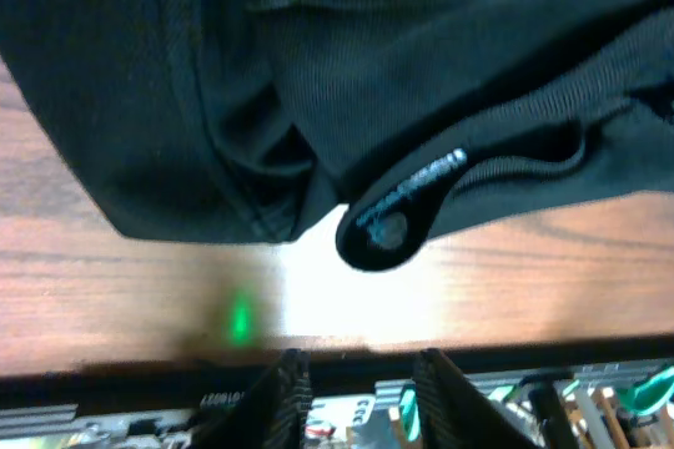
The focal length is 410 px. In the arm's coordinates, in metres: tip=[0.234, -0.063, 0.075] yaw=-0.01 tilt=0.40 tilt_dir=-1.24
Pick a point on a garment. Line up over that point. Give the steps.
Garment: pixel (453, 114)
Where the gripper would land: (334, 174)
Error right in the image ≈ 0.041 m
Error up in the image ≈ 0.019 m
Image right, in the arm's axes = (cos(yaw), sin(yaw)) = (cos(-0.01), sin(-0.01)) = (1.000, -0.010)
Image up, in the arm's axes = (-sin(yaw), cos(yaw)) = (0.010, 1.000)
Move = error right × image right + error up × image up = 0.041 × (1.000, -0.010) + 0.019 × (0.010, 1.000) = (0.041, 0.019) m
Goal = tip + move = (0.234, -0.063) + (0.041, 0.019) = (0.275, -0.044) m
Distance to move = √(0.041² + 0.019²) = 0.045 m
Lined up before the move (within 0.02 m)? 0.045 ≥ 0.02, so no
